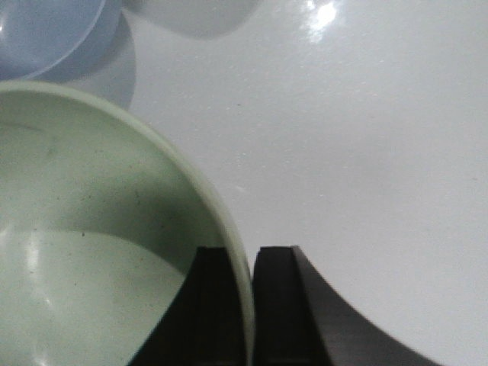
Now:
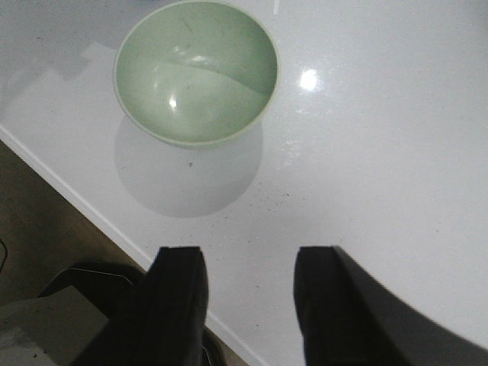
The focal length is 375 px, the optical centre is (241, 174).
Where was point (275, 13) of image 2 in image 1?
[238, 85]
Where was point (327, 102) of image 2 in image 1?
[324, 233]
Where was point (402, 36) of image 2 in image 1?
[440, 107]
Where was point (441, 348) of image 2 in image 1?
on the gripper
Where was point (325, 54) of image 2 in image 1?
[318, 150]
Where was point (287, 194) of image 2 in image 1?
out of view
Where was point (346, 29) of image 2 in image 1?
[348, 102]
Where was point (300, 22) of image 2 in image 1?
[276, 97]
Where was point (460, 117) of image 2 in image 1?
out of view
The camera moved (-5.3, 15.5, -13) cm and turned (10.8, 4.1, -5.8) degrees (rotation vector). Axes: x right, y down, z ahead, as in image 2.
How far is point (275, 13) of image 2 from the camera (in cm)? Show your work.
Match in image 1: (238, 85)
Lens distortion: small
Corrected for the turn = (238, 85) rotated by (-10.8, -4.1, 5.8) degrees = (217, 156)
Shift in y = 156 - 13 = 143 px
Pixels from centre = 156 - 174 = -18 px
Depth = (focal length * move down - pixels from centre * move ahead) / shift = (375 * 15.5 - (-18) * (-13)) / 143 = (5812.5 - 234) / 143 = 5578.5 / 143 = 39.0 cm
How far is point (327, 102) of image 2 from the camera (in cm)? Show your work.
Match in image 1: (324, 233)
Lens distortion: small
Corrected for the turn = (324, 233) rotated by (-10.8, -4.1, 5.8) degrees = (289, 314)
Shift in y = 314 - 102 = 212 px
Pixels from centre = 314 - 174 = 140 px
Depth = (focal length * move down - pixels from centre * move ahead) / shift = (375 * 15.5 - 140 * (-13)) / 212 = (5812.5 - (-1820)) / 212 = 7632.5 / 212 = 36.0 cm
